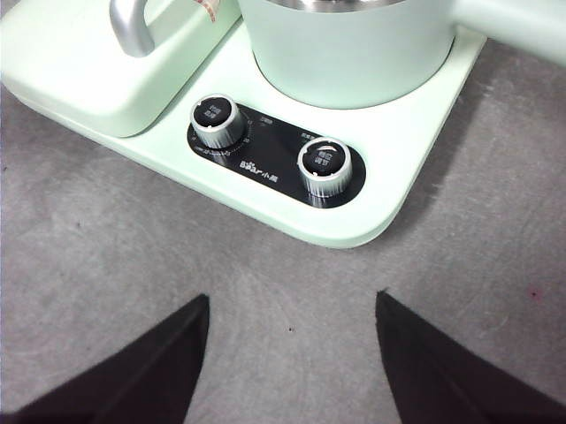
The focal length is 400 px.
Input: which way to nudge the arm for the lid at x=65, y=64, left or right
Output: left
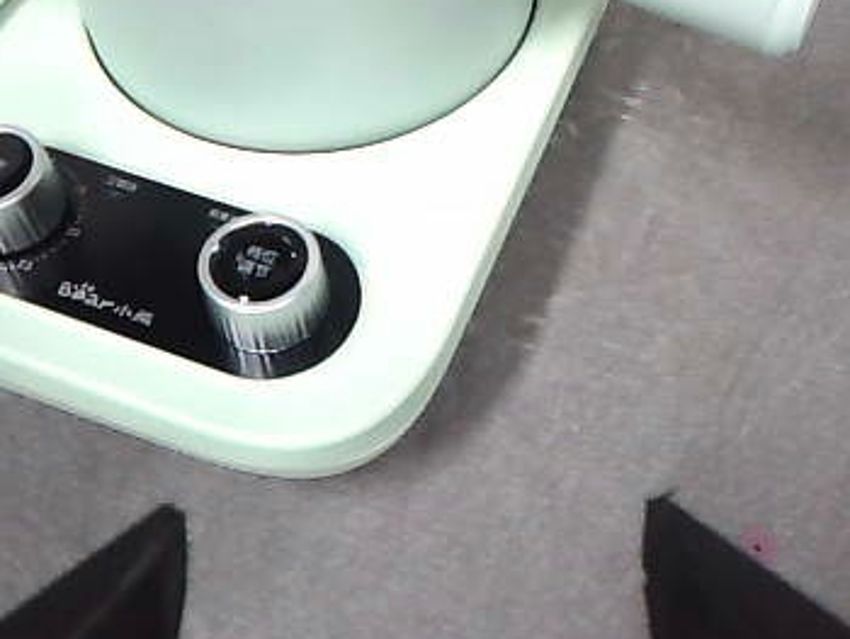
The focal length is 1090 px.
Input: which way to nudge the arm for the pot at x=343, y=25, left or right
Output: left
